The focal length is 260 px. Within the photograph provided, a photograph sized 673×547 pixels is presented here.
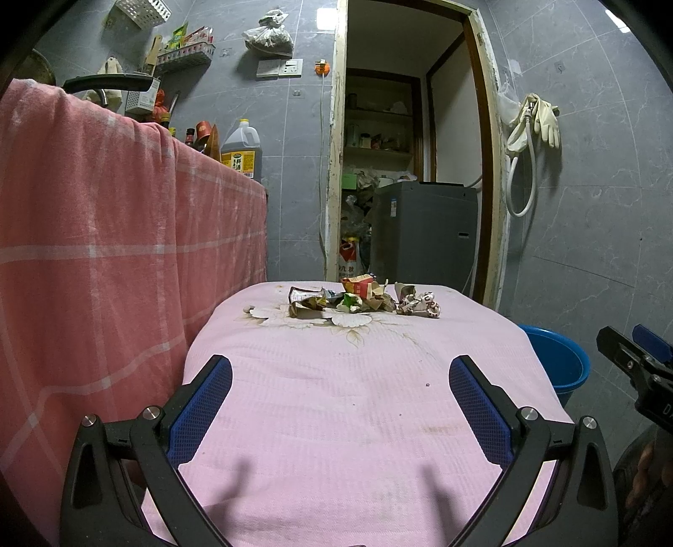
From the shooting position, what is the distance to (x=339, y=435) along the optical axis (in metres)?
0.155

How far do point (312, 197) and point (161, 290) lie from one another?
2.281 ft

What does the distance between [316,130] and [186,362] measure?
33.01 inches

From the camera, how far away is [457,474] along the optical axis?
114 millimetres

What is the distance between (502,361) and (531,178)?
977 millimetres

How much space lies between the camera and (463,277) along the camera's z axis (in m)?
1.365

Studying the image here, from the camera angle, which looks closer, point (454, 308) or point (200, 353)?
point (200, 353)

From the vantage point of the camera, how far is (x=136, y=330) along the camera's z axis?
0.633 feet

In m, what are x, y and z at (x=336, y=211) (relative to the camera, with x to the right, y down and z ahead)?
(-0.006, -0.252, 0.876)

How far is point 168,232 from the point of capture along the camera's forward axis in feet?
0.779

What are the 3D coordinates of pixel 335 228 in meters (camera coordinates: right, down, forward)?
(-0.010, -0.192, 0.890)

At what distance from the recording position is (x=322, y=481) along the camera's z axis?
0.118 metres

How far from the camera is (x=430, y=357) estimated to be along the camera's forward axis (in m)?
0.242

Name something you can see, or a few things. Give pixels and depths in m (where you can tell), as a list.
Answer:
- oil jug (241, 150): 0.708 m
- pink-covered table (337, 421): 0.169 m
- grey appliance (425, 232): 1.276 m
- blue bucket (555, 362)

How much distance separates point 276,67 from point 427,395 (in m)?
1.080

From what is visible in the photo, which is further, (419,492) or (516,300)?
(516,300)

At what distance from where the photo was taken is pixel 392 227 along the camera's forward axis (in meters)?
1.353

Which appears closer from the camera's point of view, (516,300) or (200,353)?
(200,353)
